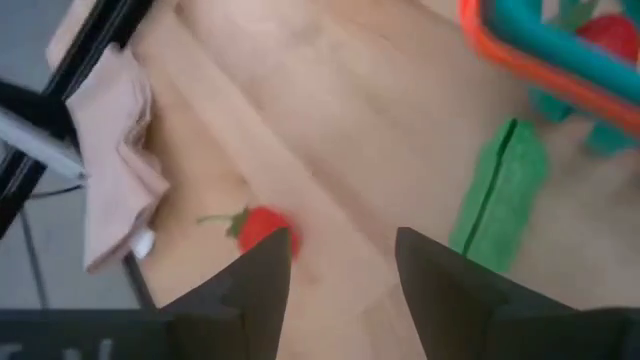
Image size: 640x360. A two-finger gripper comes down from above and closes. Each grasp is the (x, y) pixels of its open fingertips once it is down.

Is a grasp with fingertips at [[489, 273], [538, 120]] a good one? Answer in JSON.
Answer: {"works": true}

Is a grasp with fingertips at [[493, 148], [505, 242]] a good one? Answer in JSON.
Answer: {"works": false, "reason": "too_narrow"}

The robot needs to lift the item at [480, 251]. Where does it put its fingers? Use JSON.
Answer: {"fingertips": [[452, 178], [554, 211]]}

